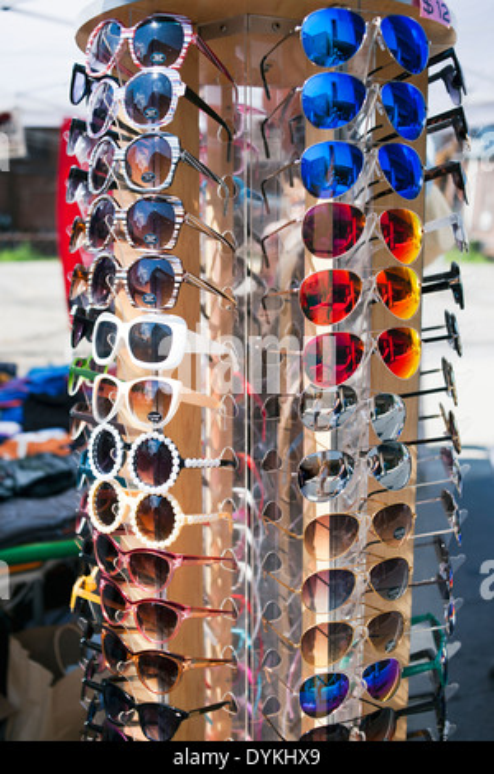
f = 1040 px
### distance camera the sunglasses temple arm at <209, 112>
100.7 centimeters.

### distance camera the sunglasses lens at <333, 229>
96.5 centimeters.

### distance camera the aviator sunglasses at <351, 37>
92.1 centimeters.

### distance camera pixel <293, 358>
102.9 centimeters.

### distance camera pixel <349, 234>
96.9 centimeters.

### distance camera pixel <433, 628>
112.6 centimeters.

